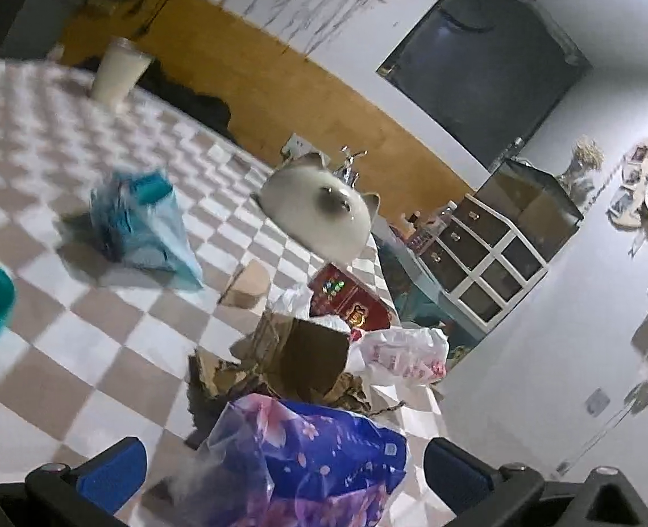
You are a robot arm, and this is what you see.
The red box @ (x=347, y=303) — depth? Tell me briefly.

The depth is 41 centimeters.

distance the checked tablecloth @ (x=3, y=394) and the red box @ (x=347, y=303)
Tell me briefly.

Close to 32 centimeters.

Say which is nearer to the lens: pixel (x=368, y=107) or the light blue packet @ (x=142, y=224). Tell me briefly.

The light blue packet @ (x=142, y=224), it seems.

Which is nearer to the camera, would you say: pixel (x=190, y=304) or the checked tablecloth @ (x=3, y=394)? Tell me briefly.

The checked tablecloth @ (x=3, y=394), I think.

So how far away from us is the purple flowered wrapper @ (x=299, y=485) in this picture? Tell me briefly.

Somewhere near 15 centimeters.

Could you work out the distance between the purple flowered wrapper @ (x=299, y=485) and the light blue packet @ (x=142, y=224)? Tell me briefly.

Approximately 18 centimeters.

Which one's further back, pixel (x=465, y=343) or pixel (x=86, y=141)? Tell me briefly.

It would be pixel (x=465, y=343).

